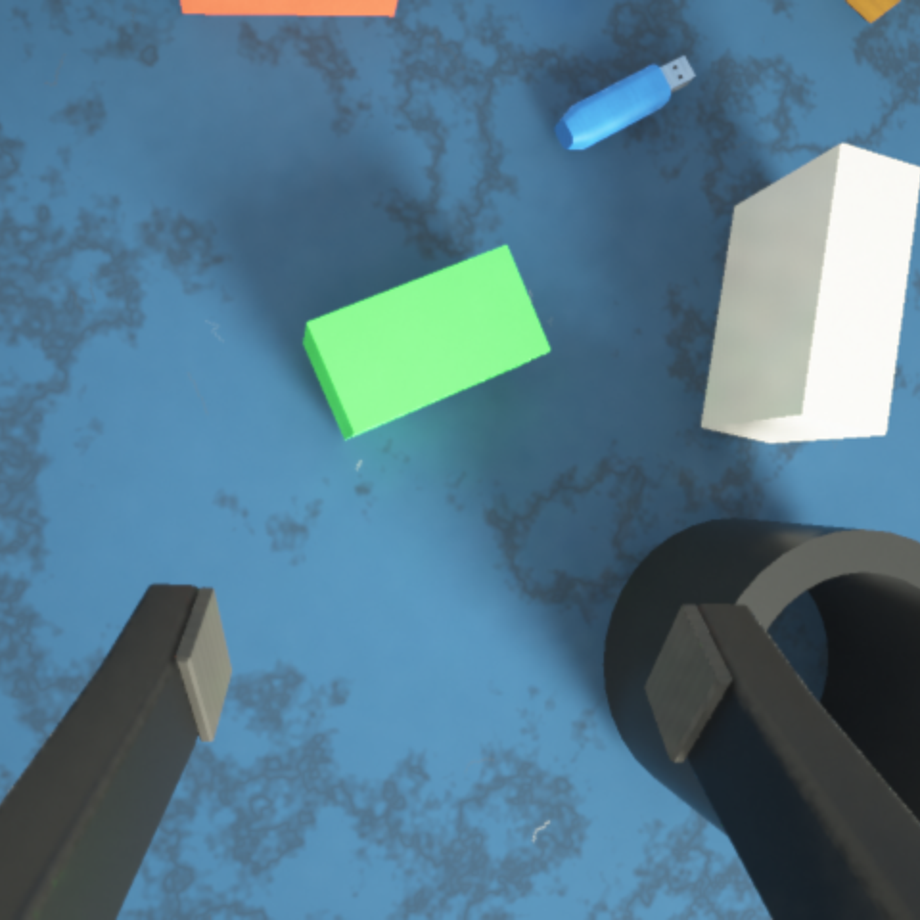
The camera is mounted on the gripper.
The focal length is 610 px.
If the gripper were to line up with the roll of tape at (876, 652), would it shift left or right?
right

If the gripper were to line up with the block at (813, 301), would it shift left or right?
right

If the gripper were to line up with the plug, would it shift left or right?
right

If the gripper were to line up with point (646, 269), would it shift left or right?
right

